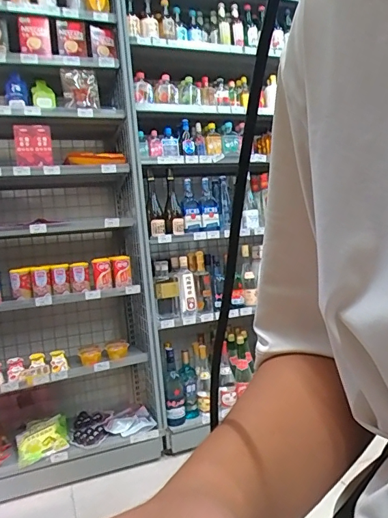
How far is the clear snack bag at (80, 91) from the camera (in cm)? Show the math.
Endpoints: (79, 69), (79, 108)
Actual size: about 14.2 cm
Size in pixels = 108 - 69 = 39 px
Focal length: about 410 px
Depth = focal length * actual size / size in pixels = 410 * 14.2 / 39 = 149.3 cm
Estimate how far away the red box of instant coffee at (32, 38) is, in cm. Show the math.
Endpoints: (34, 16), (34, 55)
Actual size: about 13.8 cm
Size in pixels = 55 - 16 = 39 px
Depth = focal length * actual size / size in pixels = 410 * 13.8 / 39 = 145.1 cm
